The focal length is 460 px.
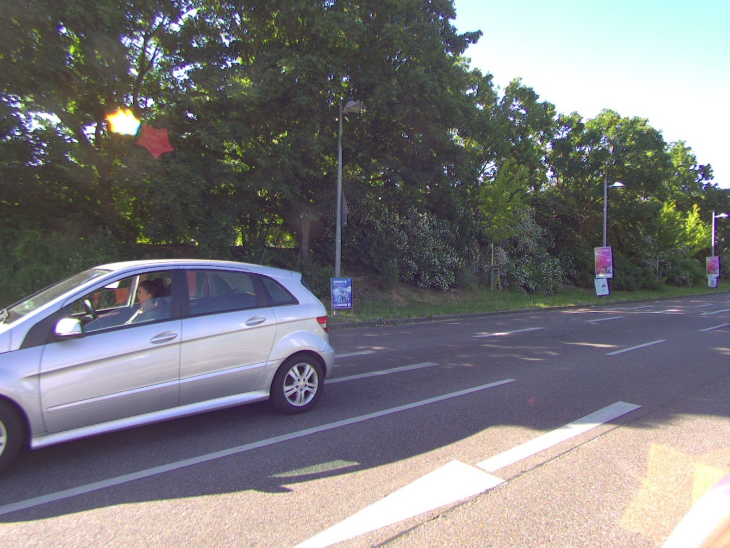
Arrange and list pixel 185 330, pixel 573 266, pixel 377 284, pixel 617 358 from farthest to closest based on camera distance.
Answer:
pixel 573 266 → pixel 377 284 → pixel 617 358 → pixel 185 330

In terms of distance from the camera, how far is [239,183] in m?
13.4

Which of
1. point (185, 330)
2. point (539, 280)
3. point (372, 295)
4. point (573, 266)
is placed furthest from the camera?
point (573, 266)

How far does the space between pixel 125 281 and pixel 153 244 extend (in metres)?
13.5

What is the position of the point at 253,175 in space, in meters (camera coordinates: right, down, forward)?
(-3.34, -2.83, 13.62)

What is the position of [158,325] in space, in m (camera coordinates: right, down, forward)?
(-1.81, 0.43, 3.95)

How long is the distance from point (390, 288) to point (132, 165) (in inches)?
416

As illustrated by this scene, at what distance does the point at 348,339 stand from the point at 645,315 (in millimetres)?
11952

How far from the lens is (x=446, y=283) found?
20415mm

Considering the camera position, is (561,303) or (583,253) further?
(583,253)

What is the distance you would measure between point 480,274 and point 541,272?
321 centimetres

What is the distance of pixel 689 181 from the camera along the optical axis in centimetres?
5171

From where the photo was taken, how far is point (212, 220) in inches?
515

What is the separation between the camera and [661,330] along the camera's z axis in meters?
12.4

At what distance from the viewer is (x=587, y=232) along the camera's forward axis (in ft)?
114

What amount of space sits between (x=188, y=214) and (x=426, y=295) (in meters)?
10.5

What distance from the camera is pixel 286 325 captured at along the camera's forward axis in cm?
481

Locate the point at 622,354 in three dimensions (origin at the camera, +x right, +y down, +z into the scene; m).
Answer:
(4.72, 1.41, 8.65)

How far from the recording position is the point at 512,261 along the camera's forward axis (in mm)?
23409

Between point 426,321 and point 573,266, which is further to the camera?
point 573,266

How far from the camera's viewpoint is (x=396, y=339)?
10505 mm

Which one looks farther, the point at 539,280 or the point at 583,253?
the point at 583,253

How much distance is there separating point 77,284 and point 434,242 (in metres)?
18.1
